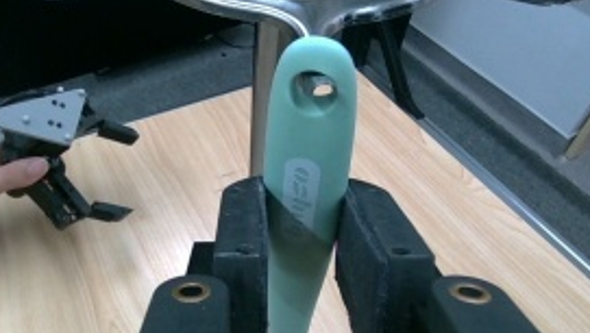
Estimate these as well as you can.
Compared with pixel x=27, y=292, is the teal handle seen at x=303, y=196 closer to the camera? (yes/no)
yes
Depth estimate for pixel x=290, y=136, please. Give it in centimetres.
About 9 centimeters from the camera.
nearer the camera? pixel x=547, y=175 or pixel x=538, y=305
Pixel x=538, y=305 is nearer the lens.
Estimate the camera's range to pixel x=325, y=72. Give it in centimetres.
I'd estimate 9 centimeters.
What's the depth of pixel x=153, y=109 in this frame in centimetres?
163 centimeters.
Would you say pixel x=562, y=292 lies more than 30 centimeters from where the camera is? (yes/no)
yes
